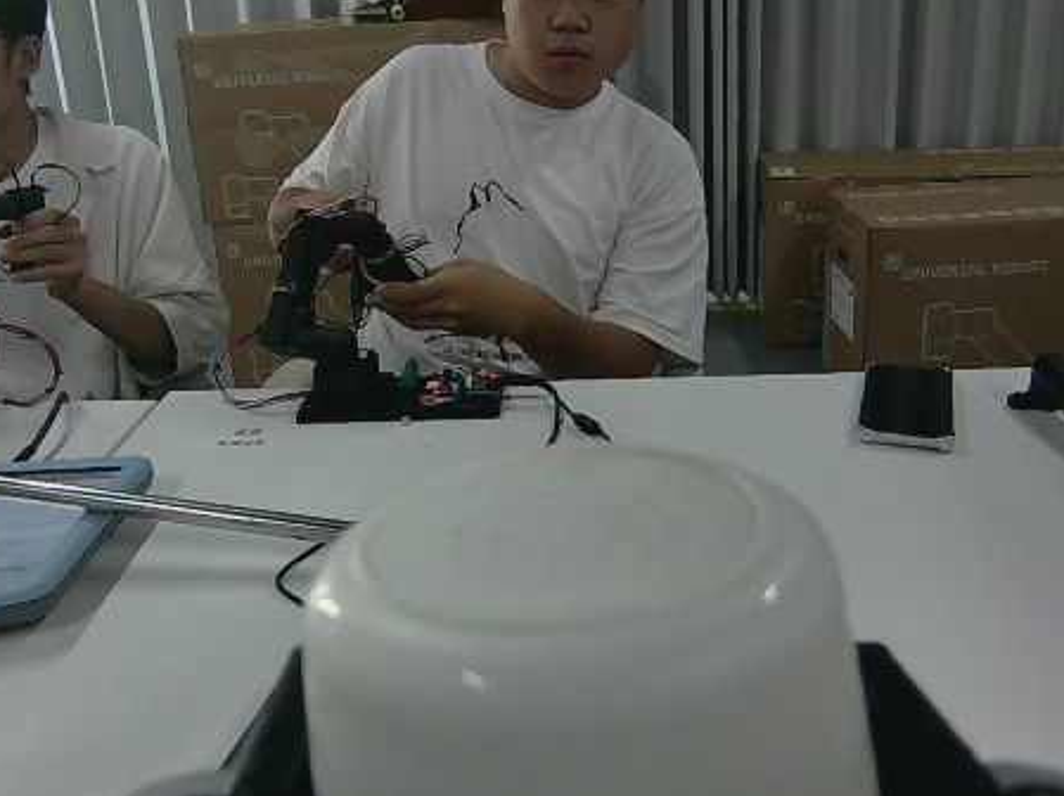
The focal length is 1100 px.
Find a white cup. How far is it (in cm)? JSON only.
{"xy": [569, 655], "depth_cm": 9.9}
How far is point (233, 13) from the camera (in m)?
3.165
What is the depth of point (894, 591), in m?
0.748
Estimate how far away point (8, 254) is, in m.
1.156
